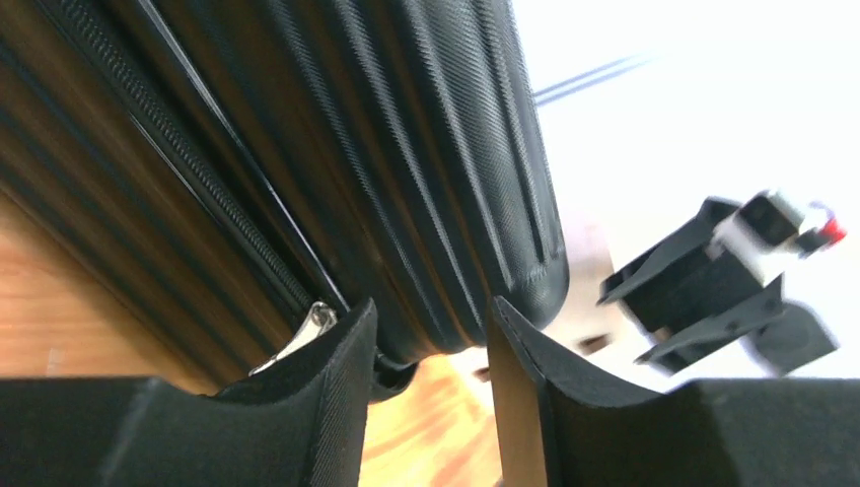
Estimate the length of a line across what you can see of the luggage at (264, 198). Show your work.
True size: about 21.1 cm
Edges: (13, 198), (553, 198)
Size in the image = 553 - 13 = 540 px
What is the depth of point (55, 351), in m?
0.175
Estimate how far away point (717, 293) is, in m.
0.361
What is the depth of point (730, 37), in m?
0.828
